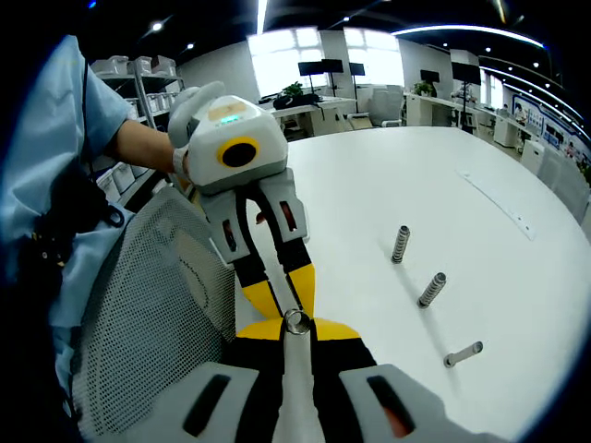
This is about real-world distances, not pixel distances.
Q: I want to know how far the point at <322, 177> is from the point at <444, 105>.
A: approx. 4.221 m
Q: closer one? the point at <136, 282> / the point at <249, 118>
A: the point at <249, 118>
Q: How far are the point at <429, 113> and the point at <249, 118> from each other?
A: approx. 4.225 m
